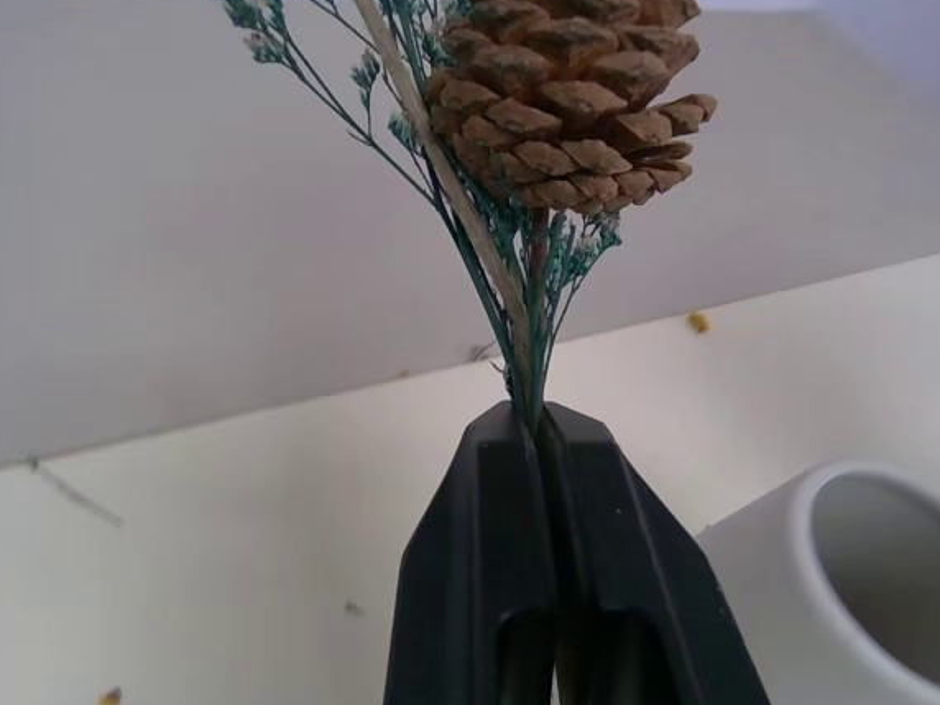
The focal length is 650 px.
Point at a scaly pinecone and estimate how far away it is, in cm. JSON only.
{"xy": [571, 91], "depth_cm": 8.5}
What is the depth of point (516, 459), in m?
0.079
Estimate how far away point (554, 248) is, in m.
0.097
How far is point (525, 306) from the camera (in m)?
0.098
